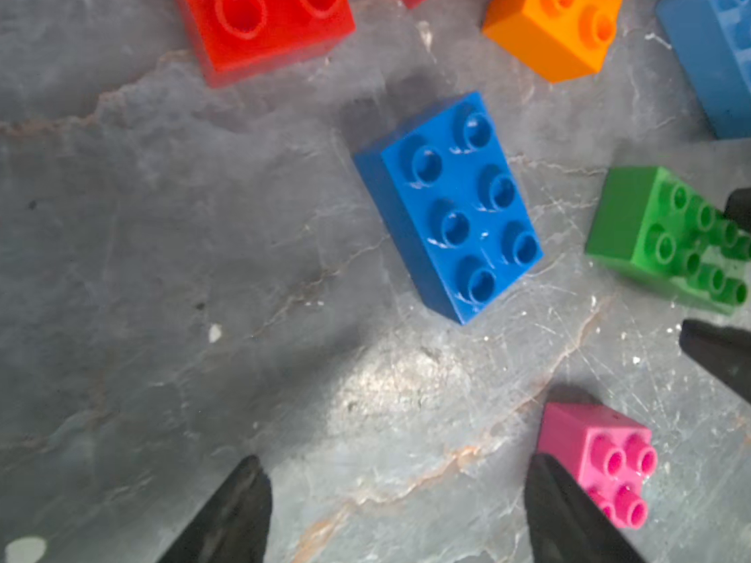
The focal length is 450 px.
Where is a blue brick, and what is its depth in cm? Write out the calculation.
Position in the image: (453, 206)
Endpoints: (414, 124), (499, 295)
Size in pixels = √((499 - 414)² + (295 - 124)²) = 191 px
Real size ≈ 4.6 cm
Depth = focal length · real size / size in pixels = 450 · 4.6 / 191 = 10.8 cm
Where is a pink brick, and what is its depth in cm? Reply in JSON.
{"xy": [597, 457], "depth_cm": 13.9}
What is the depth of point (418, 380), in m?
0.134
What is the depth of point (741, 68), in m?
0.163
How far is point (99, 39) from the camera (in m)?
0.094
